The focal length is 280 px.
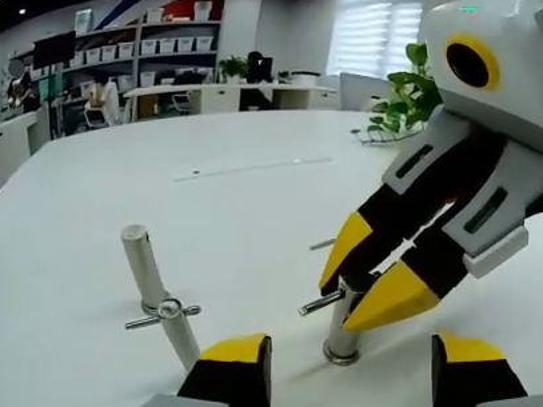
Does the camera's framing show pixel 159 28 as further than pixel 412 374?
Yes

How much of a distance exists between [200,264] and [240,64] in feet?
11.03

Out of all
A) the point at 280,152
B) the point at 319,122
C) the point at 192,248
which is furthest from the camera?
the point at 319,122

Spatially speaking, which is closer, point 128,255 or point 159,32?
point 128,255

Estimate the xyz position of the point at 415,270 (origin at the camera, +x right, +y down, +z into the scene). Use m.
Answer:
(0.061, 0.029, 0.108)

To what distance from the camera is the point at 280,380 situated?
14.6 cm

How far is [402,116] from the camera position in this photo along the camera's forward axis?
2.171 feet

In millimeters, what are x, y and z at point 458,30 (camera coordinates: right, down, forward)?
(66, -69, 76)

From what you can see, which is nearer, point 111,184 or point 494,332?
point 494,332

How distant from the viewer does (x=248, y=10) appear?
14.847 feet

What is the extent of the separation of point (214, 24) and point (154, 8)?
48.59 inches

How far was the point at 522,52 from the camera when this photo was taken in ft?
0.19

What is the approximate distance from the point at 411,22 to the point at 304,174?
3255 mm

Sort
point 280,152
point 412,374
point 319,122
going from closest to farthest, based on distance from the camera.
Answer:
point 412,374 → point 280,152 → point 319,122

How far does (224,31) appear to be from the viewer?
453.2cm

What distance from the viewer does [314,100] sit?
3.08 m

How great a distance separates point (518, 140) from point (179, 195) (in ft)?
1.22

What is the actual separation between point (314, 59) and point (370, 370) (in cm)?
506.5

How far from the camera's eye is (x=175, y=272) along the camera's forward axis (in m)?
0.23

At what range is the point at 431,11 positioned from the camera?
0.09 meters

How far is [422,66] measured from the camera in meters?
0.69

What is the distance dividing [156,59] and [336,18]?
3.10m

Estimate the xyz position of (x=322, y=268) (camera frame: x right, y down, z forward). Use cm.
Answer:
(4.4, 5.8, 24.2)
